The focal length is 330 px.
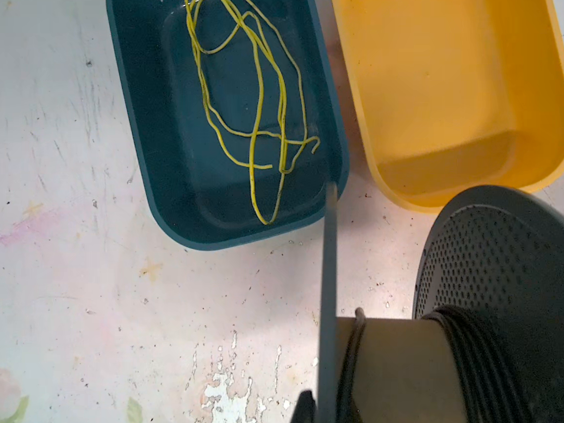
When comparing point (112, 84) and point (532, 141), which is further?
point (112, 84)

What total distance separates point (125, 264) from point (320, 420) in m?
0.326

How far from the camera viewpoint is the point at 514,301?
97 millimetres

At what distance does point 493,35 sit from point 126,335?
1.476 ft

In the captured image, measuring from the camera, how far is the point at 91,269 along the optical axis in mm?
359

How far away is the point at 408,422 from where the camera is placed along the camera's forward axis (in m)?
0.099

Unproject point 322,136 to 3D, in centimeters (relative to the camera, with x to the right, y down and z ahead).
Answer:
(4.0, -6.6, 31.2)

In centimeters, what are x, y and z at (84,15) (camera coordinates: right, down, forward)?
(-19.9, -18.8, 36.8)

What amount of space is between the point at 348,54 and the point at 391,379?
0.732 feet

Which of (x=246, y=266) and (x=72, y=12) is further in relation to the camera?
(x=72, y=12)

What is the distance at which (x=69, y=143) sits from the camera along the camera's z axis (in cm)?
36.7

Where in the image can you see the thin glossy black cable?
[478, 376]

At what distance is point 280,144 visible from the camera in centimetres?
32.4

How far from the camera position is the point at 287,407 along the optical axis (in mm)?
321

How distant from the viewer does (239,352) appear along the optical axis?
331mm

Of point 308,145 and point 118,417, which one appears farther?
point 118,417

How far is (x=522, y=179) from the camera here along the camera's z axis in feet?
0.819

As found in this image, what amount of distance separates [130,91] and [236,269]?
17.1 cm
